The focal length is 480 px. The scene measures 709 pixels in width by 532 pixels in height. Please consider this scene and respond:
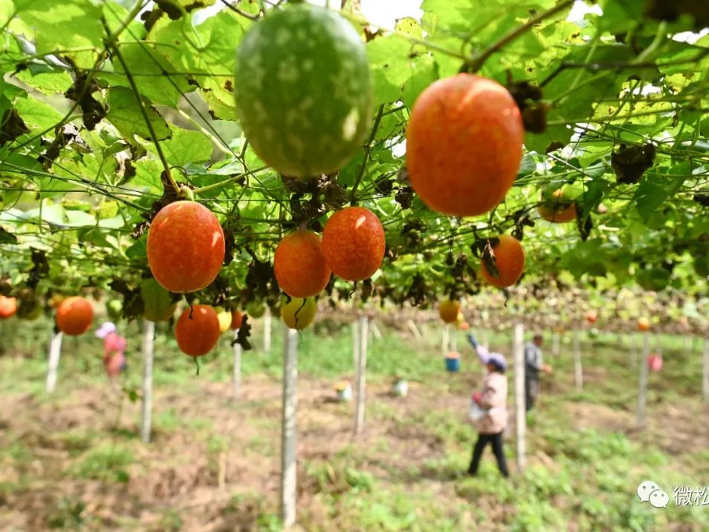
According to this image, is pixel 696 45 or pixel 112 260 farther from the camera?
pixel 112 260

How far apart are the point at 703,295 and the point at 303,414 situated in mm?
8019

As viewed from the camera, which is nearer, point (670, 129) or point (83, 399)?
point (670, 129)

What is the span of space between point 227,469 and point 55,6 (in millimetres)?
7893

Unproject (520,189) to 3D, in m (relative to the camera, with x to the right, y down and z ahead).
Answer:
(0.76, -0.35, 2.19)

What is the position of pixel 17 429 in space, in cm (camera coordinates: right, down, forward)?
(-623, 302, 895)

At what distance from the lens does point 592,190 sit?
1579 mm

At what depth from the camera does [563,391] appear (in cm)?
1361

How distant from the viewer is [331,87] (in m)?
0.55

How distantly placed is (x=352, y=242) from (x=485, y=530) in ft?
21.1

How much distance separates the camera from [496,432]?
750 centimetres

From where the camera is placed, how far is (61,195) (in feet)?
7.01

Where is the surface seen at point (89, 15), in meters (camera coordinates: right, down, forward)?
(-0.43, -0.41, 0.79)

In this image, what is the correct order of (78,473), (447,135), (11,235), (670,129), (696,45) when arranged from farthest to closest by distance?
(78,473)
(11,235)
(670,129)
(696,45)
(447,135)

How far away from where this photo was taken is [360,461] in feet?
26.7

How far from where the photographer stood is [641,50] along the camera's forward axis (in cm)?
77

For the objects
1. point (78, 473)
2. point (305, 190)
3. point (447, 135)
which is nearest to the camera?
point (447, 135)

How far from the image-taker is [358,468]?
25.9 ft

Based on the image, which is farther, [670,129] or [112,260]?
[112,260]

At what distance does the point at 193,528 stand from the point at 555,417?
8.37m

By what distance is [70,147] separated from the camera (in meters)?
1.64

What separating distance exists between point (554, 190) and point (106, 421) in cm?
1006

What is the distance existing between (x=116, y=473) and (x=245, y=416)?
11.5 feet
